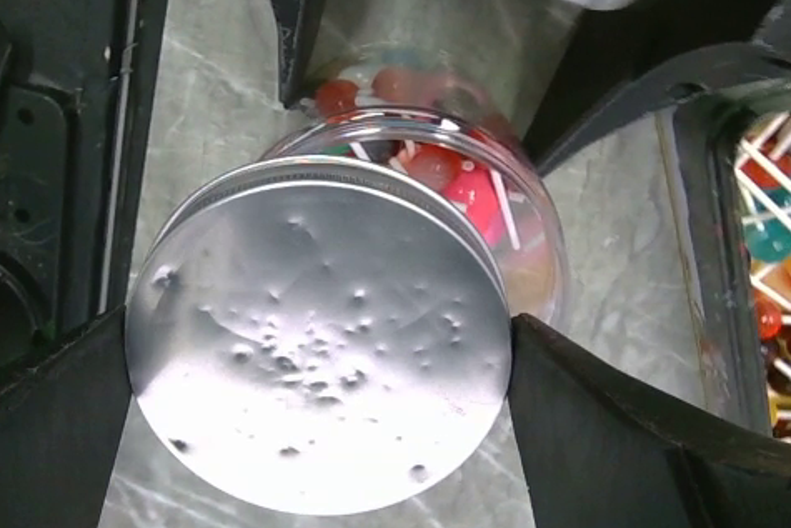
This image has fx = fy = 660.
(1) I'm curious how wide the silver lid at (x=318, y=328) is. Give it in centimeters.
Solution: About 7.9 centimeters.
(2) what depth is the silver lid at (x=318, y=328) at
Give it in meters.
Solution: Somewhere near 0.134 meters.
